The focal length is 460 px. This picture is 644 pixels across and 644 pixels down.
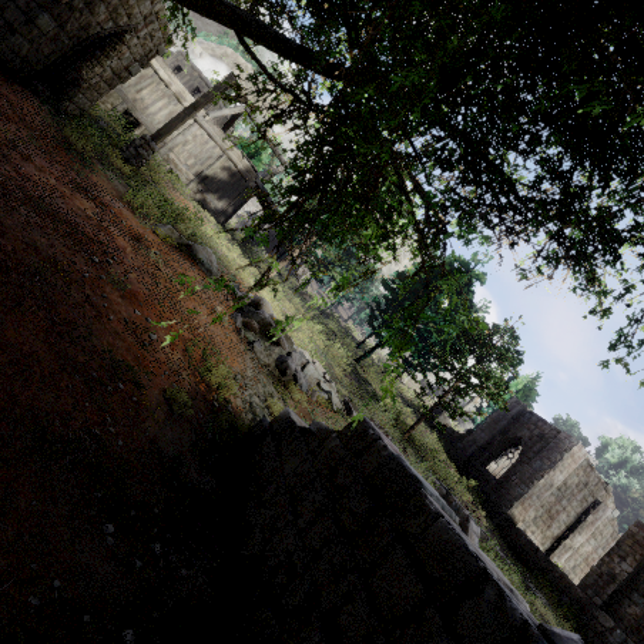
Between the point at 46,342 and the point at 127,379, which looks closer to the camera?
the point at 46,342

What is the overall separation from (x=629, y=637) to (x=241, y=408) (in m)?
20.8

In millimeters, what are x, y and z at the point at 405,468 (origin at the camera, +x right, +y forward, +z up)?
(902, 4920, -1544)

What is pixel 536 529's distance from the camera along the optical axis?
2731cm

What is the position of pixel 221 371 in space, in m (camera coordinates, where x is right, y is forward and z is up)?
(-1.90, 8.94, -0.92)

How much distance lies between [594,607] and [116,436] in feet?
77.7

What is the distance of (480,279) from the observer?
30423mm

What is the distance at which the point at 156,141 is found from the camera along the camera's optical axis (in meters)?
15.3

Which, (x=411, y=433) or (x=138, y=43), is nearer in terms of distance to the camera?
(x=138, y=43)

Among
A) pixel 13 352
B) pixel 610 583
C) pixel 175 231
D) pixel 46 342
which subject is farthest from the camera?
pixel 610 583

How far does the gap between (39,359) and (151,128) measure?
24786 mm

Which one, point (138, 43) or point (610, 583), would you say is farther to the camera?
point (610, 583)

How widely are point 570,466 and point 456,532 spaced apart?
26748mm

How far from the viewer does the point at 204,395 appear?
26.6 feet

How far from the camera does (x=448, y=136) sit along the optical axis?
161 inches

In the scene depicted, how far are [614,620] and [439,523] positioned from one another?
74.0 feet

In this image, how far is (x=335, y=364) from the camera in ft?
72.2

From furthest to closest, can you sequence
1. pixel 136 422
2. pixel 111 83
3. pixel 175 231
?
pixel 111 83, pixel 175 231, pixel 136 422

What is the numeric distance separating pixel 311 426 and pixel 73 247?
4886 millimetres

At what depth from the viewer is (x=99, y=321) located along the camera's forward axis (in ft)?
22.2

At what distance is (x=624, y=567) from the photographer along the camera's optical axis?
814 inches

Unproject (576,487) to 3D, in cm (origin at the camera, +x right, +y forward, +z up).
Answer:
(1536, 2733, -993)

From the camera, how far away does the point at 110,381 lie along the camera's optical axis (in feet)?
20.0
